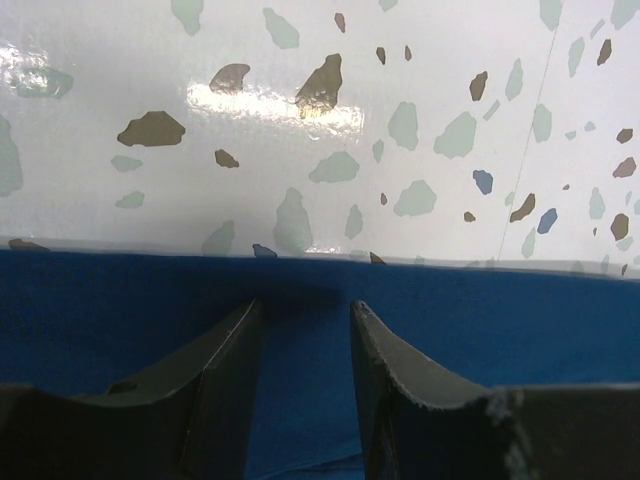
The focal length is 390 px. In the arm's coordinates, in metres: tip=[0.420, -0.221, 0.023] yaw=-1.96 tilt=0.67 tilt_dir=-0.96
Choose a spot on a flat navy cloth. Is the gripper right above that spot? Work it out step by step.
Flat navy cloth: at (500, 320)
Going straight down, the gripper lands at: (295, 296)
Error right in the picture ~ 0.115 m
Error up in the picture ~ -0.033 m
Picture right, in the arm's axes = (cos(yaw), sin(yaw)) = (cos(-1.96), sin(-1.96)) = (-0.379, -0.925)
Picture up, in the arm's axes = (-sin(yaw), cos(yaw)) = (0.925, -0.379)
Move = error right * picture right + error up * picture up = 0.115 * (-0.379, -0.925) + (-0.033) * (0.925, -0.379) = (-0.074, -0.094) m
Goal = tip + move = (0.420, -0.221) + (-0.074, -0.094) = (0.346, -0.315) m
Distance to move = sqrt((-0.074)**2 + (-0.094)**2) = 0.120 m
Lined up (within 0.02 m)? 0.120 >= 0.02, so no
